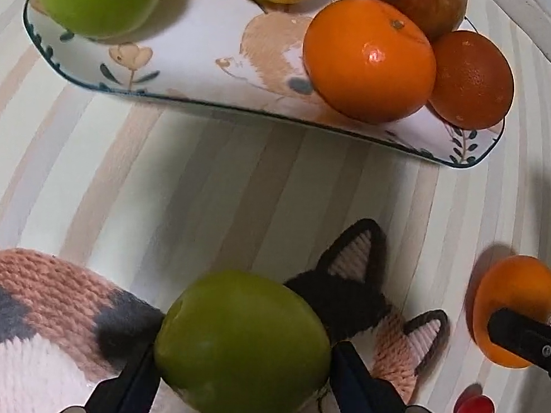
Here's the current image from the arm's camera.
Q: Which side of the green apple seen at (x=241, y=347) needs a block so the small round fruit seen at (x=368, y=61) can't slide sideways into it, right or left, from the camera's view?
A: Right
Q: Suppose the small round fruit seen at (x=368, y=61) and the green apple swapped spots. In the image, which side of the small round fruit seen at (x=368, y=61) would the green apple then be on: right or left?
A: Right
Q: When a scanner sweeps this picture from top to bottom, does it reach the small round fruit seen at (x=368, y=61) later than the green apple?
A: No
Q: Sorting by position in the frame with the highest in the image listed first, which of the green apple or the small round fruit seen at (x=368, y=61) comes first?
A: The small round fruit
